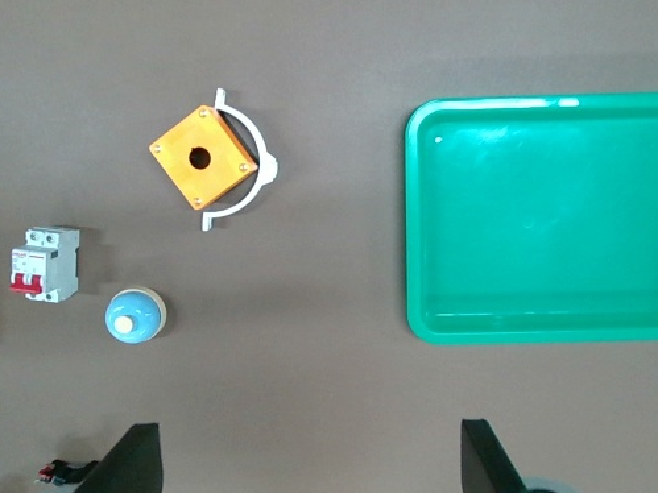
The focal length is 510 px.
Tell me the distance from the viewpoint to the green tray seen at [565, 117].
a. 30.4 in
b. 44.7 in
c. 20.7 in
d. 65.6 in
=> c
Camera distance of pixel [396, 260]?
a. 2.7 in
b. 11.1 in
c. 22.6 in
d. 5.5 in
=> c
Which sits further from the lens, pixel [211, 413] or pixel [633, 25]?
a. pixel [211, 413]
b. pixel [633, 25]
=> a
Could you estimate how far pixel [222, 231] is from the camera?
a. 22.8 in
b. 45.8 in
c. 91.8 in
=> a
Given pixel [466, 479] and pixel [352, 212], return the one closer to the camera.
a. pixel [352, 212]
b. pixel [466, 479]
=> b
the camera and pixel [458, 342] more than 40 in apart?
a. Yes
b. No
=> b
